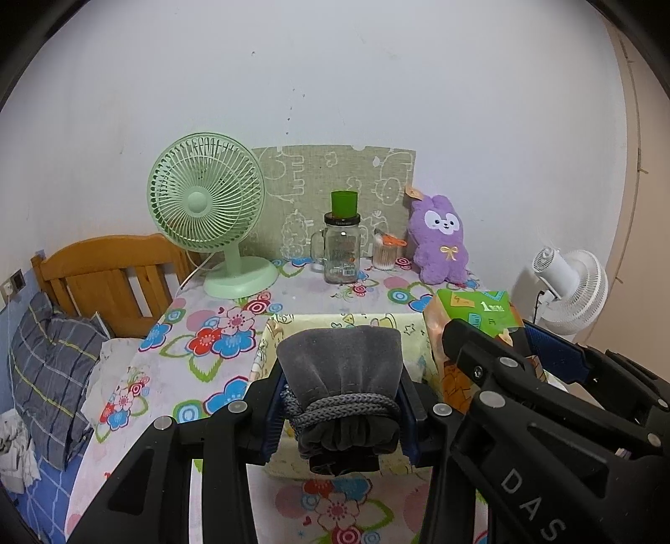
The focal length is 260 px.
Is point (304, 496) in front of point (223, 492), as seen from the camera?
No
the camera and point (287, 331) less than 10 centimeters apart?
No
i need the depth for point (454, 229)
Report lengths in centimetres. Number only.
53.7
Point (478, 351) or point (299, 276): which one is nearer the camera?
point (478, 351)
